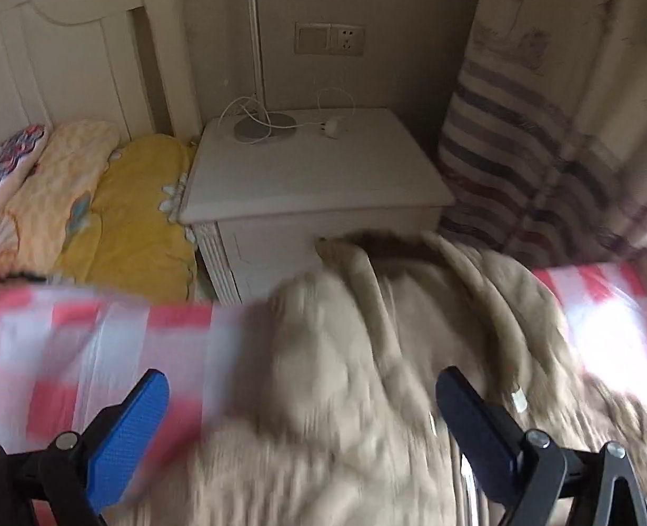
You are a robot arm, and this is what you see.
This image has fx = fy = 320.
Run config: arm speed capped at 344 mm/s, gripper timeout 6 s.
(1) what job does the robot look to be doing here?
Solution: handling or folding a garment
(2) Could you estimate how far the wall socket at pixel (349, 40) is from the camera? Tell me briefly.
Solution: Around 67.0 cm.
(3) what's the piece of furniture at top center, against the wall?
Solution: a white nightstand
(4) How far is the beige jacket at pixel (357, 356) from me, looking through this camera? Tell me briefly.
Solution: Its depth is about 17.5 cm.
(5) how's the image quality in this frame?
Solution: It's dim overall with some motion blur in the lower part and a bright glare patch on the right.
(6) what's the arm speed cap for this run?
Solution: The arm speed is capped at 344 mm/s.
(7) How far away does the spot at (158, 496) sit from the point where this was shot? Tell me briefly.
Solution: Somewhere near 12.8 cm.
